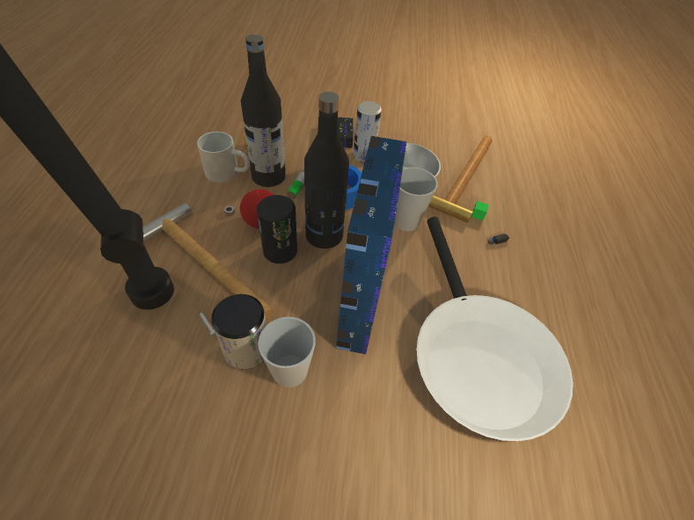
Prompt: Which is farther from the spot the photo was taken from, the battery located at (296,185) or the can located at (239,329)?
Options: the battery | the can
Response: the battery

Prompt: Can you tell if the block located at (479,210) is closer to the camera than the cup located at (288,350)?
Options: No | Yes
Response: No

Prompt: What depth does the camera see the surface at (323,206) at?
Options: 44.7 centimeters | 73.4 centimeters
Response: 73.4 centimeters

